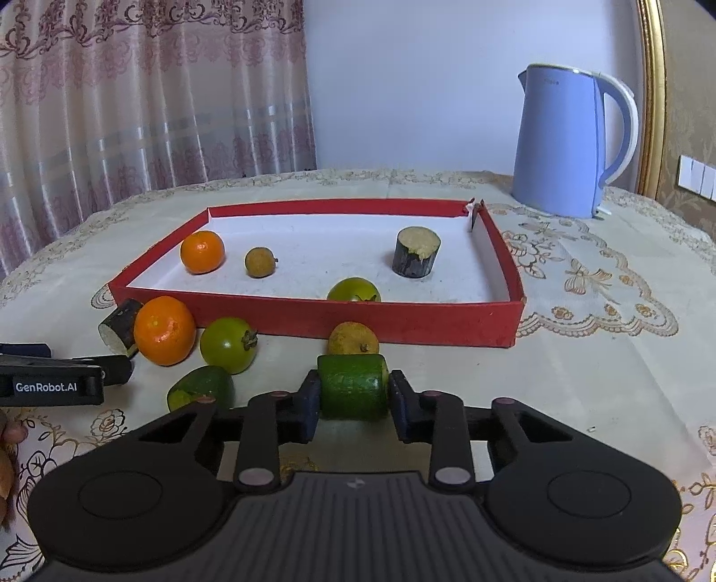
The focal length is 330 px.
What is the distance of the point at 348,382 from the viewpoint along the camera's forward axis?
130 mm

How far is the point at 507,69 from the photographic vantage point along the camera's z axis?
2.576 feet

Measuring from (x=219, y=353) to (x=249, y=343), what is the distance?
19mm

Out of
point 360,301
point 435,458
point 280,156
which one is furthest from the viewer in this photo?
point 280,156

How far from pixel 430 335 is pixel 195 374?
0.439ft

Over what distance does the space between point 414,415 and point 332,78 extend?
1344 millimetres

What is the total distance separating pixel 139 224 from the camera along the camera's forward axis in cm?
47.5

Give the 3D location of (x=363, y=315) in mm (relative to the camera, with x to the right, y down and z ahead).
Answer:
(5, 10, 193)

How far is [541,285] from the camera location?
0.255 meters

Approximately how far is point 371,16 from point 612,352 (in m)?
1.265

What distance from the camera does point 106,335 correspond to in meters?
0.189

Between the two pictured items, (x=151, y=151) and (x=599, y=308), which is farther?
(x=151, y=151)

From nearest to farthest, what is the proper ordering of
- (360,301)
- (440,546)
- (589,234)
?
(440,546)
(360,301)
(589,234)

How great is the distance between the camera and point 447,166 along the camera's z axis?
1.075 m

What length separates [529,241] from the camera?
33.0 cm

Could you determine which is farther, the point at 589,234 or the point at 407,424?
the point at 589,234

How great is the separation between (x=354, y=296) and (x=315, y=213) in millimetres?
188

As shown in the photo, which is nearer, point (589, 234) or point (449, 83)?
point (589, 234)

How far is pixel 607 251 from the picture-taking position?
1.001 ft

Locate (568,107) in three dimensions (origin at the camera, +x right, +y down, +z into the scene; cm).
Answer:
(29.6, -26.5, 33.9)

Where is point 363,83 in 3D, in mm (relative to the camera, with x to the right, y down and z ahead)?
(31, -792, 1053)

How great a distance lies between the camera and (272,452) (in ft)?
0.215

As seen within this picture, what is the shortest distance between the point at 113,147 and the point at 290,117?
2.390 feet
